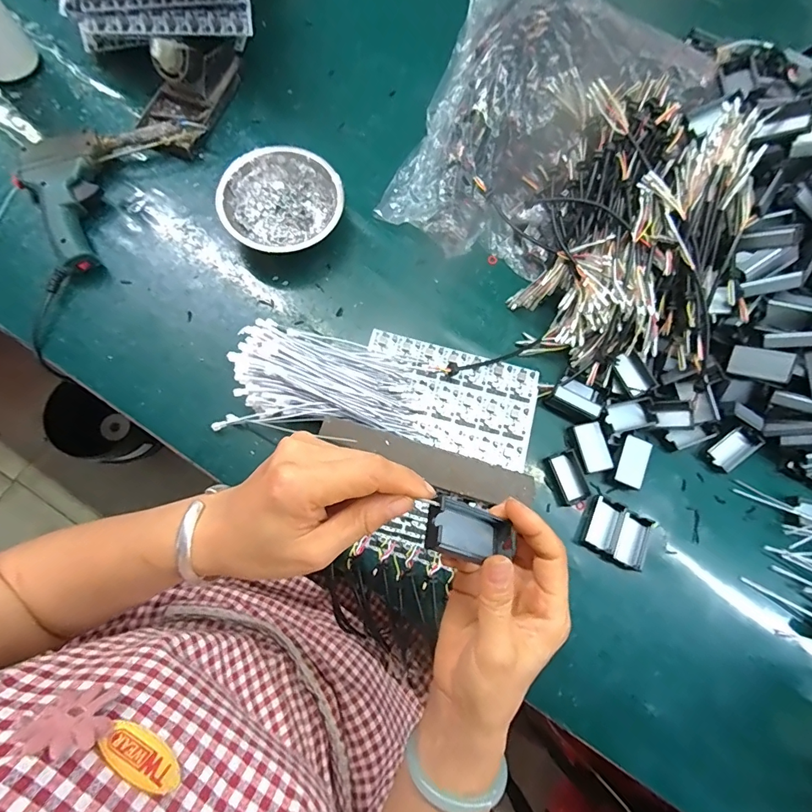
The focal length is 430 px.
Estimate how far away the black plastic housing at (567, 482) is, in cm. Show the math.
Endpoints: (557, 454), (577, 504)
Physical size ~ 5.6 cm
Apparent size = sqrt((577 - 557)**2 + (504 - 454)**2) = 54 px
Depth = focal length * physical size / apparent size = 430 * 5.6 / 54 = 44.6 cm
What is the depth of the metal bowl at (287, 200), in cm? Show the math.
Endpoints: (215, 200), (344, 200)
Physical size ~ 14.2 cm
Apparent size = 344 - 215 = 129 px
Depth = focal length * physical size / apparent size = 430 * 14.2 / 129 = 47.3 cm
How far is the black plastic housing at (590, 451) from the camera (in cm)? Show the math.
Endpoints: (584, 423), (600, 472)
Physical size ~ 5.4 cm
Apparent size = sqrt((600 - 584)**2 + (472 - 423)**2) = 52 px
Depth = focal length * physical size / apparent size = 430 * 5.4 / 52 = 44.7 cm
